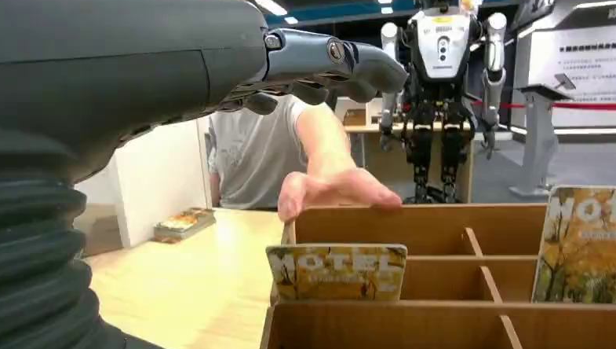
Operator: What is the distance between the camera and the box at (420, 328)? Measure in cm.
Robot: 15.1 centimetres
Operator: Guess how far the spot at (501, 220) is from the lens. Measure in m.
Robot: 0.196 metres
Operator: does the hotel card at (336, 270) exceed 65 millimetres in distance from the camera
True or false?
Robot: true
